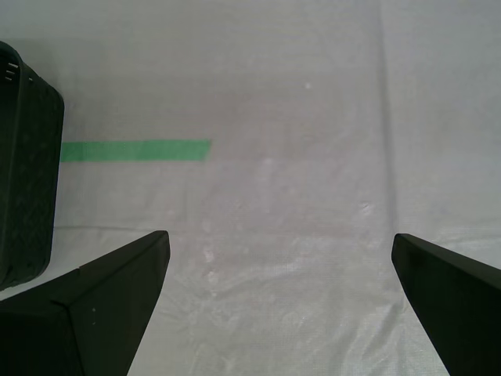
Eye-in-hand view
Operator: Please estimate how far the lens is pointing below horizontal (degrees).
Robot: 83
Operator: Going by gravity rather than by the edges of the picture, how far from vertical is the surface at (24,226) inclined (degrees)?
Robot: 4
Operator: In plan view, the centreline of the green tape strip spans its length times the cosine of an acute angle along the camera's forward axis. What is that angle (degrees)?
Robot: 89
